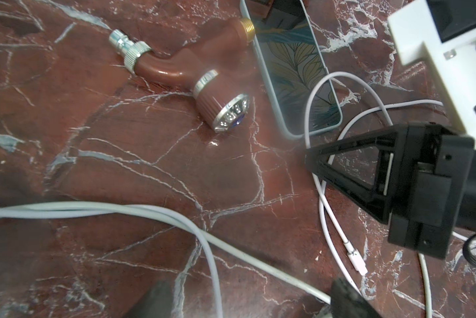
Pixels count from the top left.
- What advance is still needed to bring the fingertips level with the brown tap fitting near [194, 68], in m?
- 0.120 metres.
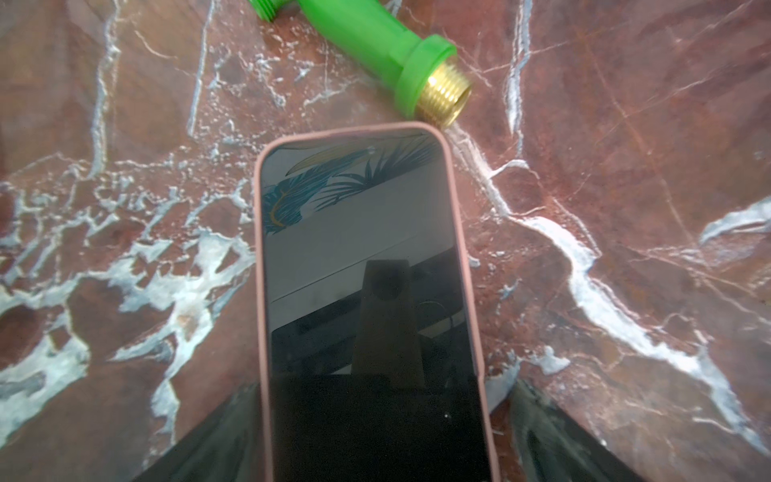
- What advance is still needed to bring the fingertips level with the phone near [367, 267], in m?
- 0.021 metres.
